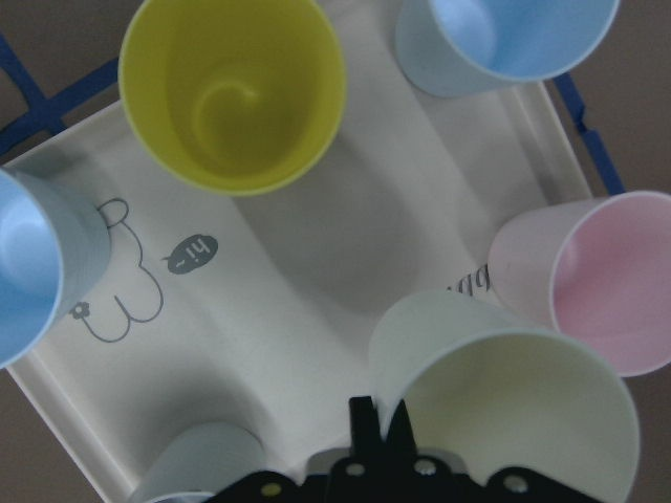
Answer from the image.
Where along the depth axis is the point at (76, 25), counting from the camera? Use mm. 233
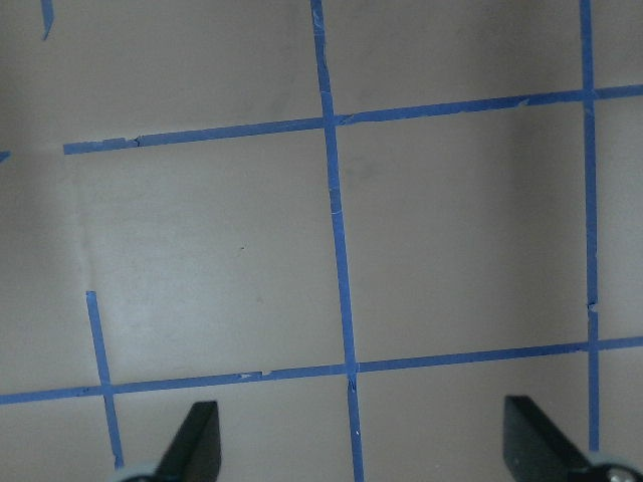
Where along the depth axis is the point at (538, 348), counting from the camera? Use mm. 461
